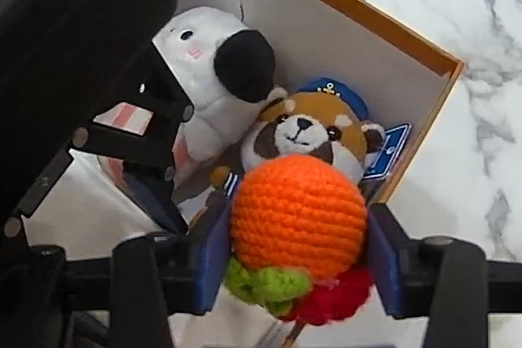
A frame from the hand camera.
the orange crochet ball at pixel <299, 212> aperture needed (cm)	3.2
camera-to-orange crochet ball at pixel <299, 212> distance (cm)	11.5
